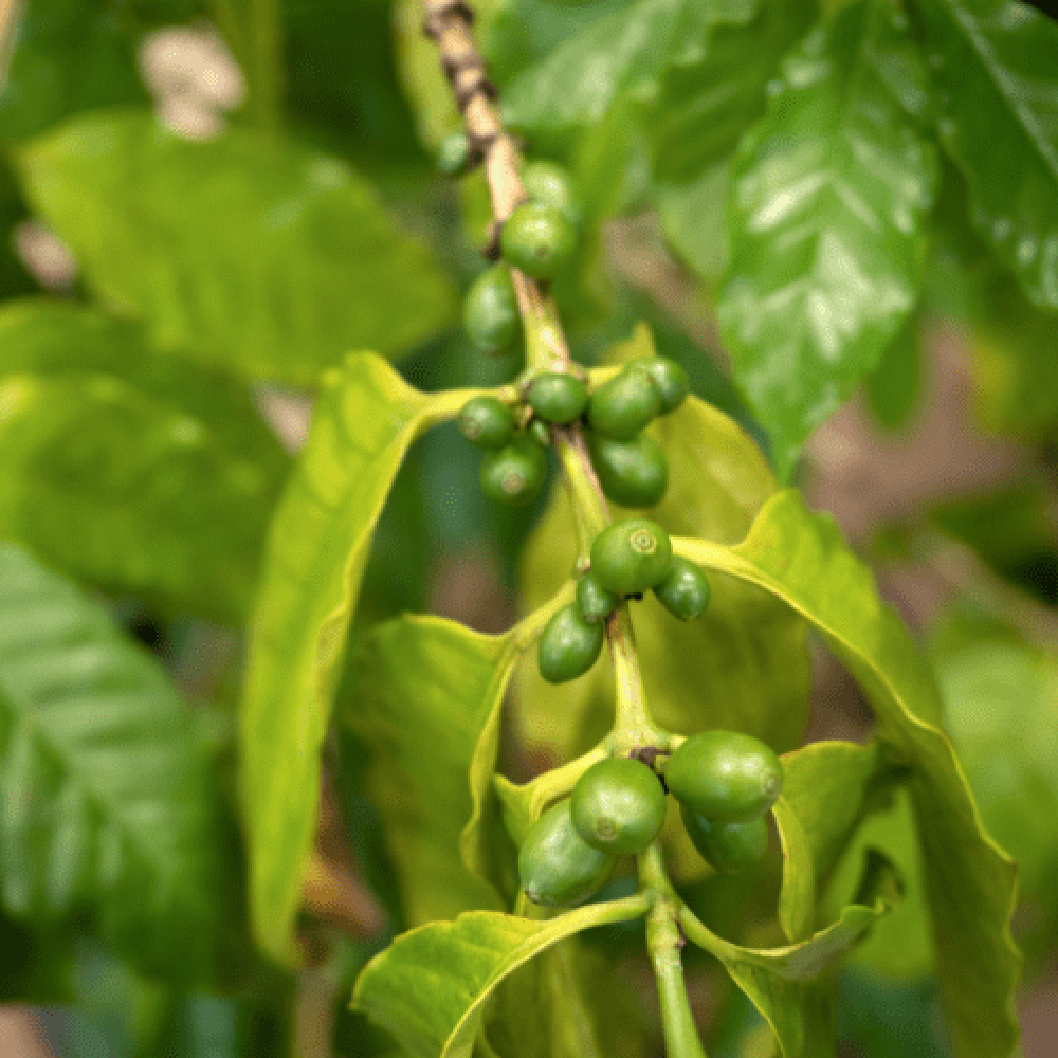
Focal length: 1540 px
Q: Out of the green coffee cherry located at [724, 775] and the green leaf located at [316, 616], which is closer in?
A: the green coffee cherry
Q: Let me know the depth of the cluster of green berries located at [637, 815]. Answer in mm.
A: 167 mm
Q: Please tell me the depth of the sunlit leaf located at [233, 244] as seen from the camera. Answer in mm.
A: 307 mm
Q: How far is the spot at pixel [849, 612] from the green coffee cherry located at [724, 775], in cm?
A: 4.0 cm
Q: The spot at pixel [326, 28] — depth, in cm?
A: 36.7 cm
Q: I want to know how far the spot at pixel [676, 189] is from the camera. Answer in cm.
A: 25.6 cm
